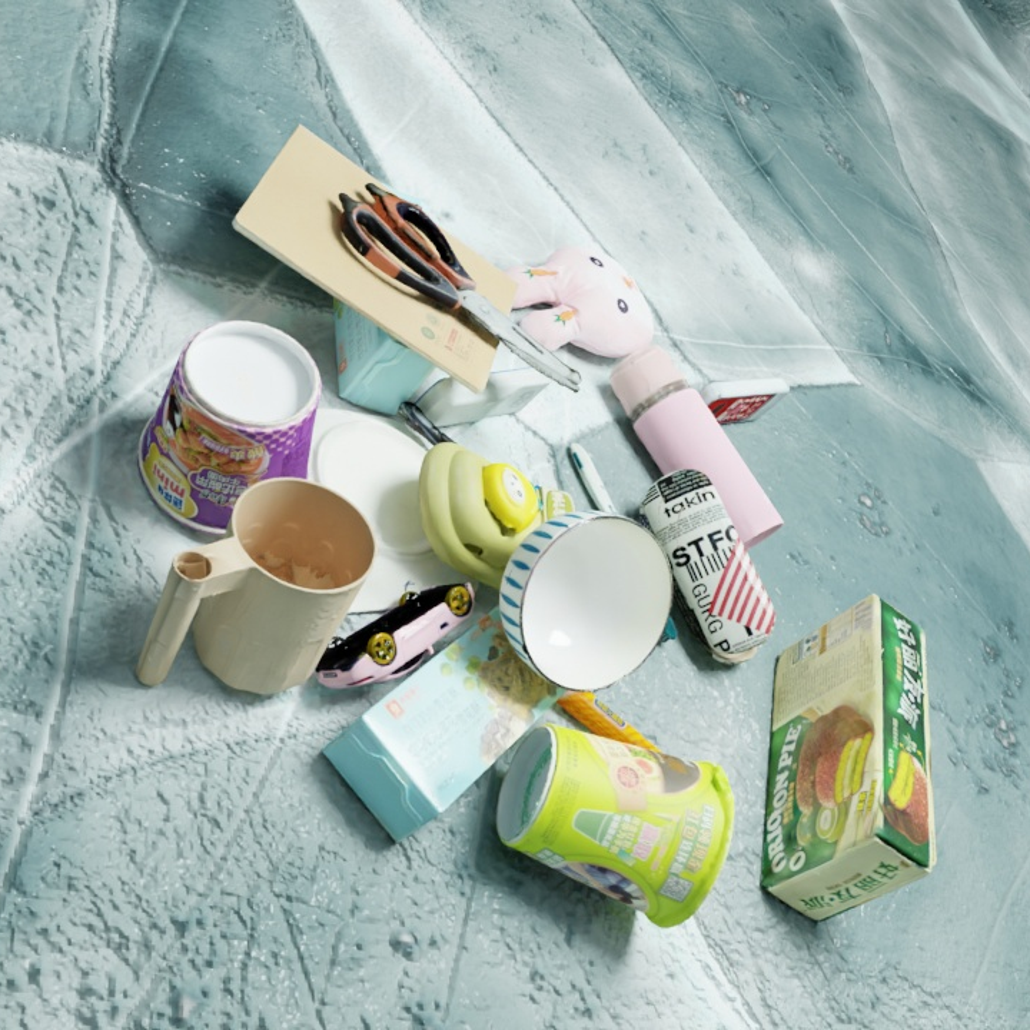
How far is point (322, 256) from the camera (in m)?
0.958
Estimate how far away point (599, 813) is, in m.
0.779
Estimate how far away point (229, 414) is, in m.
0.760
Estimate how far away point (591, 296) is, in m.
1.168
